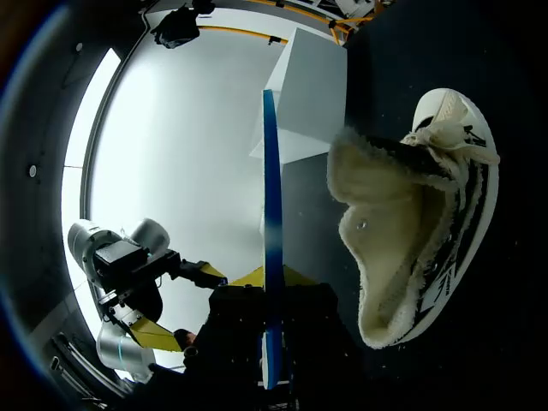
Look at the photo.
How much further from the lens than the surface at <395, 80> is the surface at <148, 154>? 1.09m.
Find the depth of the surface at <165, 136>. 1.29m.
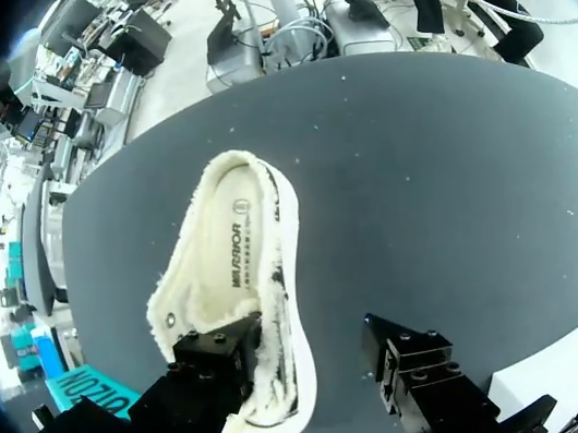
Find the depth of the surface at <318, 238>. 0.19m.
